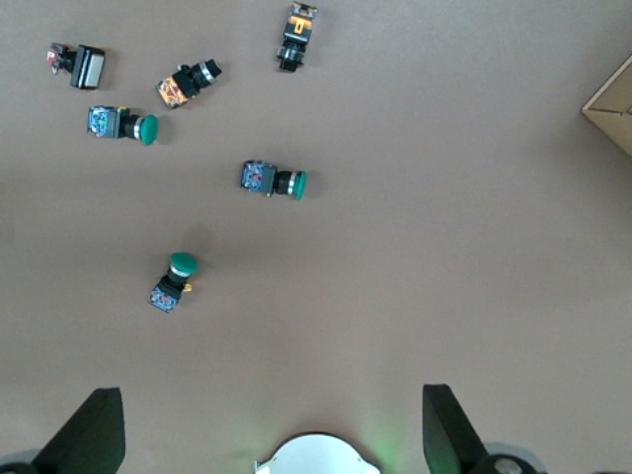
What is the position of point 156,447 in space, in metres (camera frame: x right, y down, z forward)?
(-0.246, 0.322, 0.792)

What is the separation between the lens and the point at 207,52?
61.0 centimetres

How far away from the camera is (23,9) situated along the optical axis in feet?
1.962

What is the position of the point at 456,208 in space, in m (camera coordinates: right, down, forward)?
(0.182, -0.037, 0.666)

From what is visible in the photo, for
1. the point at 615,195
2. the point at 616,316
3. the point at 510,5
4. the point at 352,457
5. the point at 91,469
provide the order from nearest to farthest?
the point at 91,469, the point at 510,5, the point at 615,195, the point at 616,316, the point at 352,457

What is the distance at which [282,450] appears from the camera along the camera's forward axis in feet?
2.537

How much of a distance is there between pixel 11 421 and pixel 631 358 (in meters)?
0.920

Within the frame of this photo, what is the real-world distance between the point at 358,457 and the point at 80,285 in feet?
1.561

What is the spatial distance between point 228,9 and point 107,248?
354 millimetres

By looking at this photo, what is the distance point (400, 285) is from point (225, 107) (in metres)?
0.330

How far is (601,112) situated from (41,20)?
67.7cm

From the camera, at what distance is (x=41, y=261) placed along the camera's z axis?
0.701 m

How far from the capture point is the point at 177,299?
685 mm

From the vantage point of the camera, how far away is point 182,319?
2.375 ft

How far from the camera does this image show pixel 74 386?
2.501 ft

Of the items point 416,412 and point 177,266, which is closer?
point 177,266

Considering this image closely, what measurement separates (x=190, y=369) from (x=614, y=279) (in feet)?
1.977

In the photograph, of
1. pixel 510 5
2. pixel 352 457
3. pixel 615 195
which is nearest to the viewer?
pixel 510 5

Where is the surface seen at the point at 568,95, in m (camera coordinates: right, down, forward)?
(0.309, -0.174, 0.618)

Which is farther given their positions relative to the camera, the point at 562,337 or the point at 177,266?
the point at 562,337

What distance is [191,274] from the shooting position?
67.2 centimetres

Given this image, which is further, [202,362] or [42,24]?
[202,362]

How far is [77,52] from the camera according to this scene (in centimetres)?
58.3
